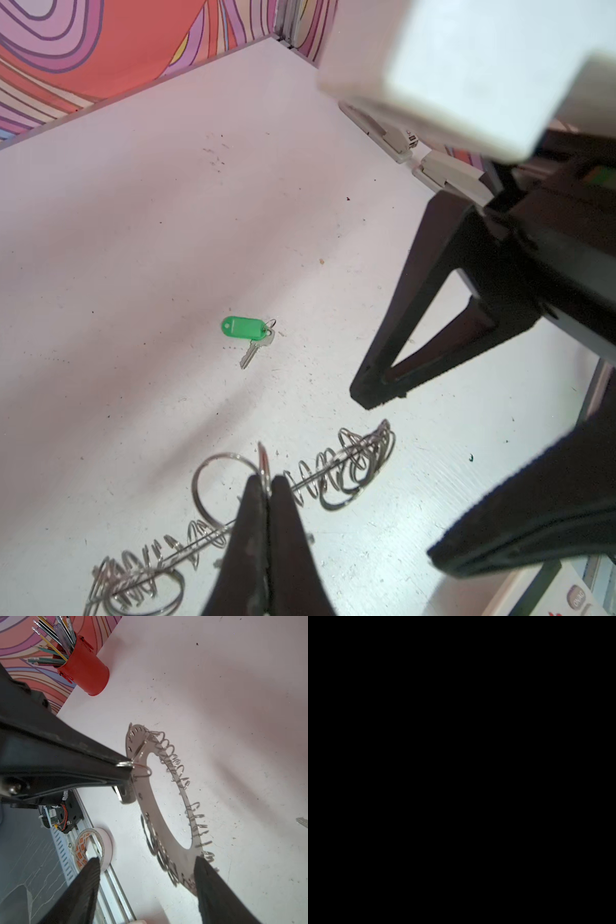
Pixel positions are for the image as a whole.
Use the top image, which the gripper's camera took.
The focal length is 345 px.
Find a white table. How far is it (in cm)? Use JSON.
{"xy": [36, 320], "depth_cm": 34.7}
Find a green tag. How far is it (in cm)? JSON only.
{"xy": [244, 326], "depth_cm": 37.4}
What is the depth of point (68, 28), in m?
0.451
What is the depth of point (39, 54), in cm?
44.7
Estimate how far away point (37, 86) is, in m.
0.467
